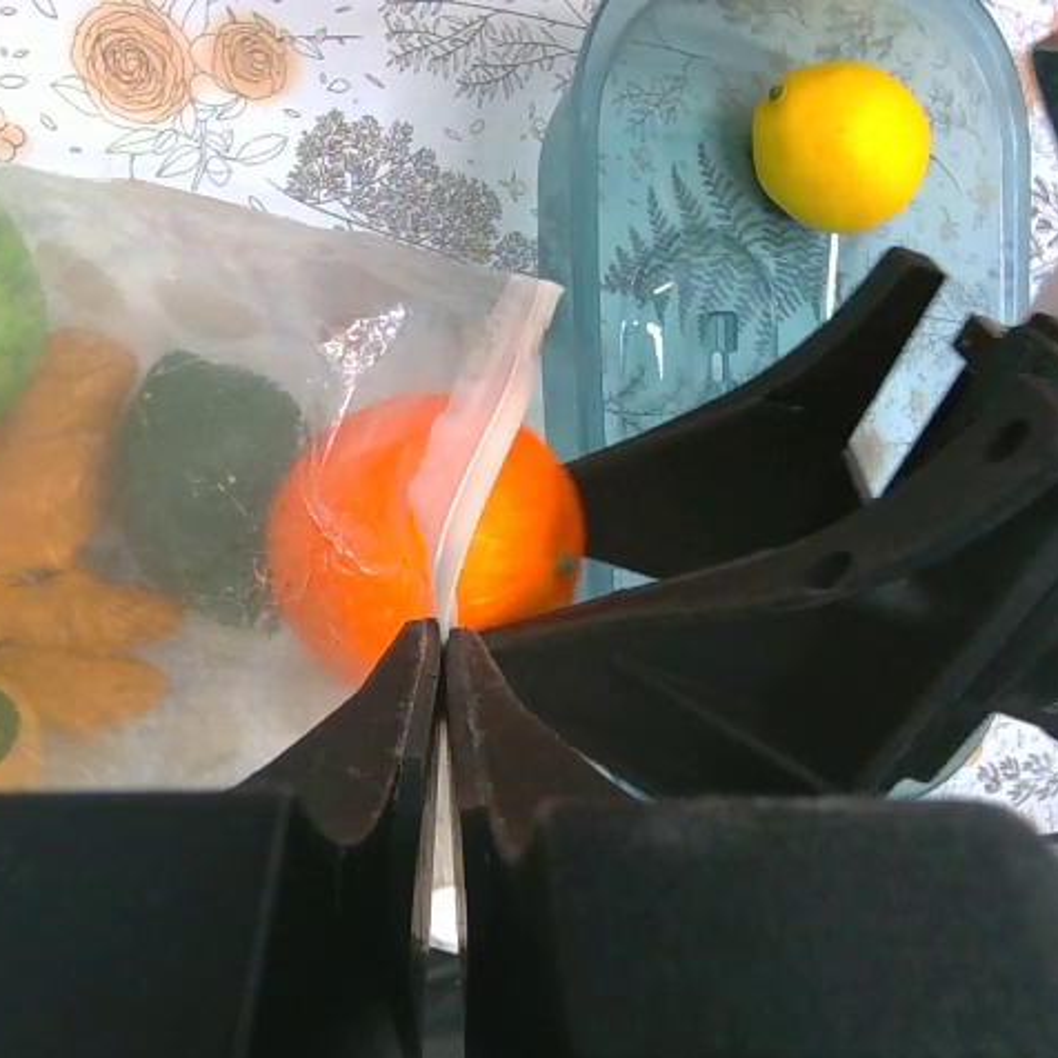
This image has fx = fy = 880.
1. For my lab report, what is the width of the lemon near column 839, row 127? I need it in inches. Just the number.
3.0
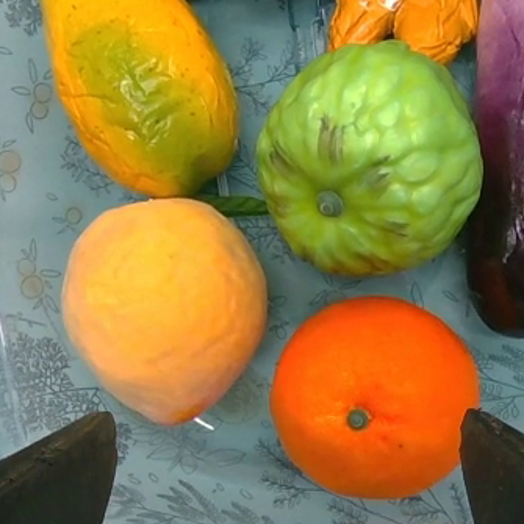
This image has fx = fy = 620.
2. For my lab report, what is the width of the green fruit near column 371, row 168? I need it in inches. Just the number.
2.7
